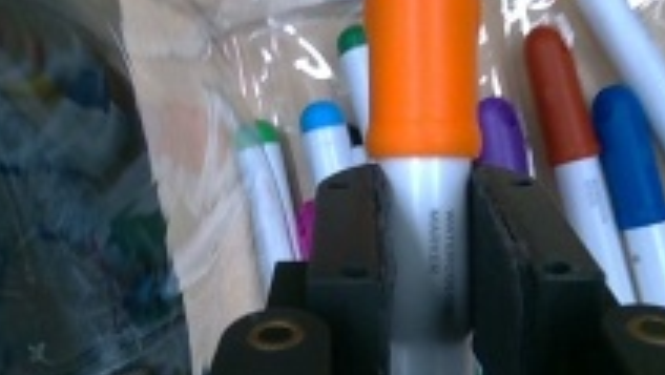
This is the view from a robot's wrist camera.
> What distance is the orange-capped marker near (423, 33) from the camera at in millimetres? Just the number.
104
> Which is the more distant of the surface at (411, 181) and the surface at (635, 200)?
surface at (635, 200)
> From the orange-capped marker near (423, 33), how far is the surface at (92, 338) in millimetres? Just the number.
230
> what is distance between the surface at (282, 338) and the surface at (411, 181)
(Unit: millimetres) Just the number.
38
